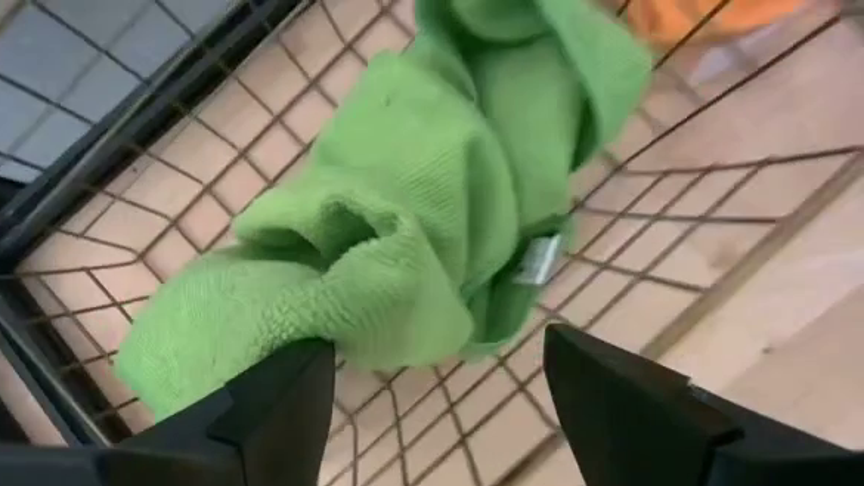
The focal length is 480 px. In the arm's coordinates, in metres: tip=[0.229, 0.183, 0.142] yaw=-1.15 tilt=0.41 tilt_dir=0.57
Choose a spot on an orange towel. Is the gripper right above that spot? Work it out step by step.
Orange towel: pixel (727, 24)
Spot straight below the gripper: (433, 322)
Gap right in the picture ~ 0.146 m
Gap up in the picture ~ 0.148 m
Picture right, in the arm's axes = (cos(yaw), sin(yaw)) = (cos(-1.15), sin(-1.15)) = (0.408, -0.913)
Picture up, in the arm's axes = (-sin(yaw), cos(yaw)) = (0.913, 0.408)
Move = gap right * picture right + gap up * picture up = 0.146 * (0.408, -0.913) + 0.148 * (0.913, 0.408) = (0.195, -0.073) m
Target = tip + move = (0.229, 0.183) + (0.195, -0.073) = (0.424, 0.110) m
Distance to move = sqrt(0.195**2 + (-0.073)**2) = 0.208 m
Lined up (within 0.02 m)? 0.208 >= 0.02, so no
